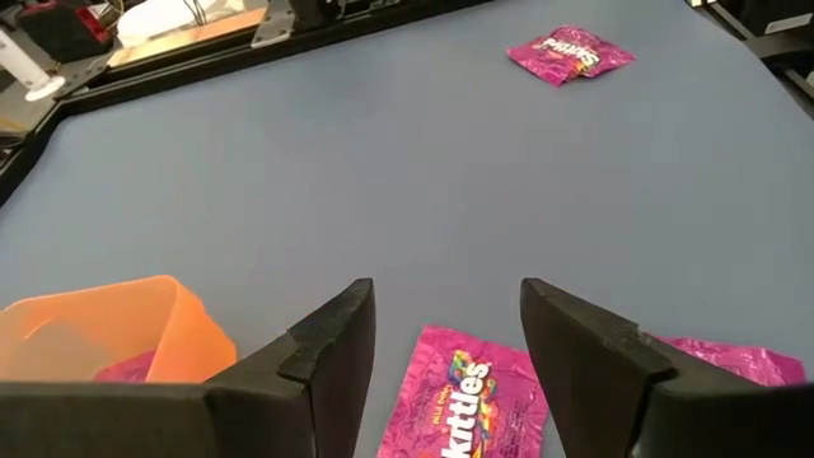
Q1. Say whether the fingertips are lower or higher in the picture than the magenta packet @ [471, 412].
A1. The fingertips are higher in the picture.

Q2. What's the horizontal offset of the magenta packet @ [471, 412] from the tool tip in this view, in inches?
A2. The left-right offset of the magenta packet @ [471, 412] with respect to the end effector is 0.8 in to the right.

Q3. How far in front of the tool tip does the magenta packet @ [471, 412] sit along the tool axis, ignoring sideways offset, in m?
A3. Moving straight along its axis, the tool tip reaches the level of the magenta packet @ [471, 412] after 0.061 m.

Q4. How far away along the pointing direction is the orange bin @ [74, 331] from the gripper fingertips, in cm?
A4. Looking down the gripper's axis, the fingertips are behind the orange bin @ [74, 331] by 11.7 cm.

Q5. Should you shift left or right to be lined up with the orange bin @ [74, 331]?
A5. The orange bin @ [74, 331] is positioned to the gripper's left.

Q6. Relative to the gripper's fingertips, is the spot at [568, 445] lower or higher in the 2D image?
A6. The spot at [568, 445] is lower in the 2D image.

